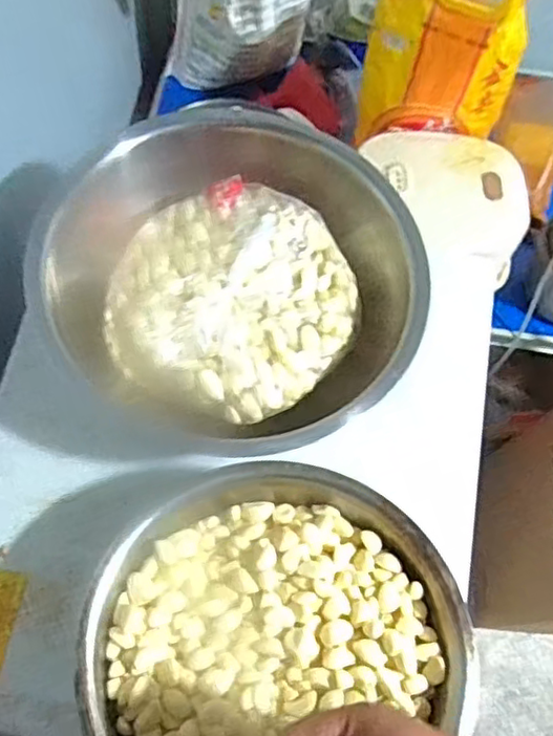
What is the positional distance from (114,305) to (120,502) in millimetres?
196

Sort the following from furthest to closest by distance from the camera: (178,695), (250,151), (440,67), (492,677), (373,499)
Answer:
1. (492,677)
2. (440,67)
3. (250,151)
4. (373,499)
5. (178,695)

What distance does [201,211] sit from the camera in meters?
0.716

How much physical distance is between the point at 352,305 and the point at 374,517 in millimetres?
235

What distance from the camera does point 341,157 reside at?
0.754 meters

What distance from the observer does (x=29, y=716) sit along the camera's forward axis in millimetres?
557

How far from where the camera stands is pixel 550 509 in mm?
1161

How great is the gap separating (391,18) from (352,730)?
3.037ft

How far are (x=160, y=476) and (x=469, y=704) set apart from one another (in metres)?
0.351

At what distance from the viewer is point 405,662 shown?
538 mm

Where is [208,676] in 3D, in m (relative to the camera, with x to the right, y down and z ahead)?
(-0.057, 0.260, 0.523)

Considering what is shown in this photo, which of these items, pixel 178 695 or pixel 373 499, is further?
pixel 373 499

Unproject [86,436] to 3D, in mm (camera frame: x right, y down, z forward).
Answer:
(-197, 73, 675)

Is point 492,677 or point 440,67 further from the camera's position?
point 492,677

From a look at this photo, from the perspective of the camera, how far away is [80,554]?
62.3 centimetres

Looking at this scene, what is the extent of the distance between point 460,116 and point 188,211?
0.524 meters

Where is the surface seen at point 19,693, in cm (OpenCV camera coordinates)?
(-23.7, 29.9, 56.1)

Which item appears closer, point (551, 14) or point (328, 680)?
point (328, 680)

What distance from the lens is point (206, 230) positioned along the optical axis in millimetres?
703

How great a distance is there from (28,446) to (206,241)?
0.276 metres

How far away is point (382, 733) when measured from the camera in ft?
1.234

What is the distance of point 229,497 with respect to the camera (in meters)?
0.608

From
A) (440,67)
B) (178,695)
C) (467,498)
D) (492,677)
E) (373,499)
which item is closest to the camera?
(178,695)
